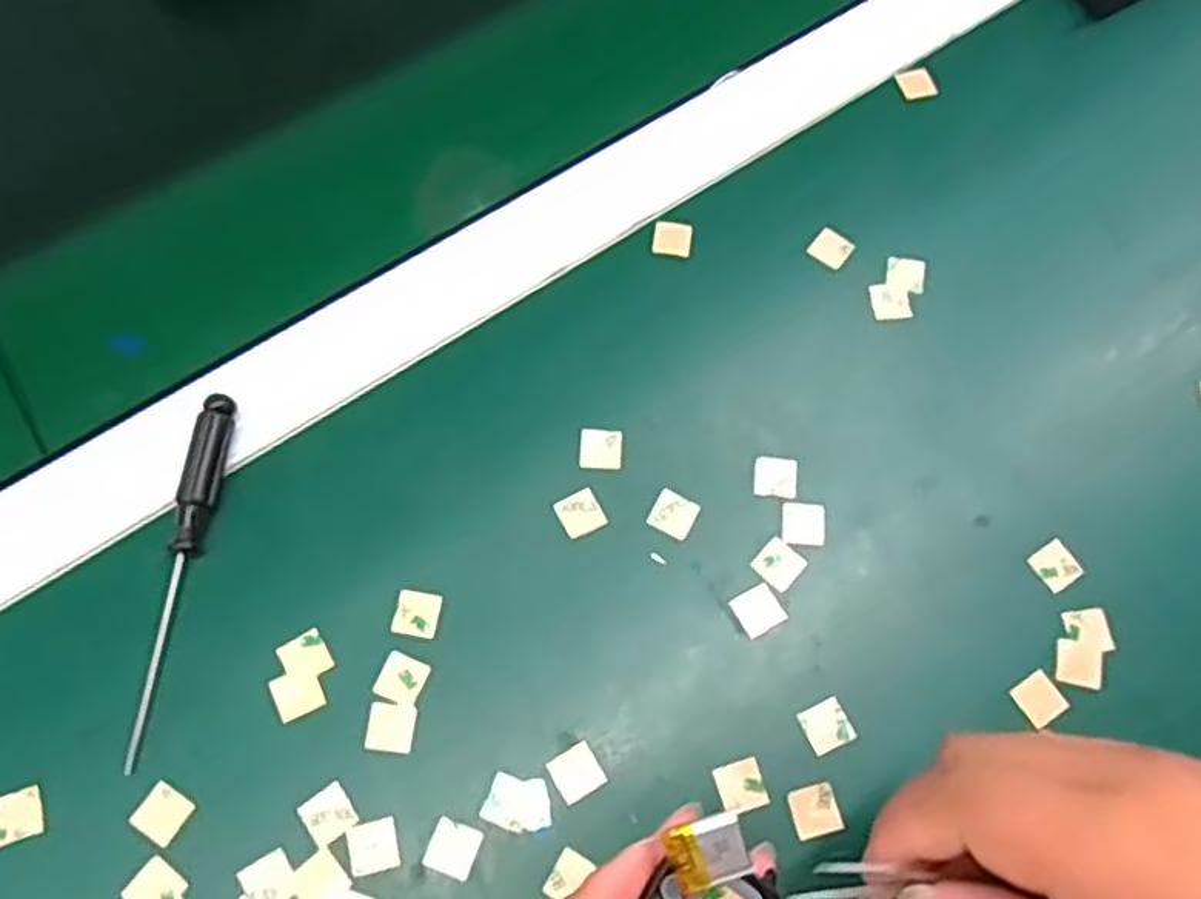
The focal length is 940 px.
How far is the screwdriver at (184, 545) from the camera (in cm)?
33.2
